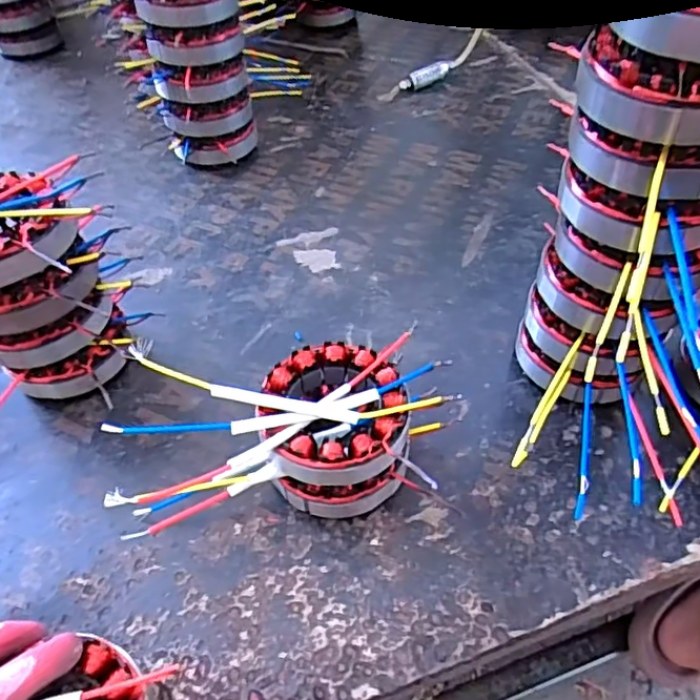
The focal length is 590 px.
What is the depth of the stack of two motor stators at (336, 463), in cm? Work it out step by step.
Opposite edges: (338, 341), (338, 519)
True size ≈ 10.7 cm
Size in the image = 519 - 341 = 178 px
Depth = focal length * true size / size in the image = 590 * 10.7 / 178 = 35.5 cm
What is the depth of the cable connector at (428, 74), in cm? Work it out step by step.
Opposite edges: (399, 87), (451, 66)
True size ≈ 6.7 cm
Size in the image = sqrt((451 - 399)^2 + (87 - 66)^2) = 56 px
Depth = focal length * true size / size in the image = 590 * 6.7 / 56 = 70.6 cm
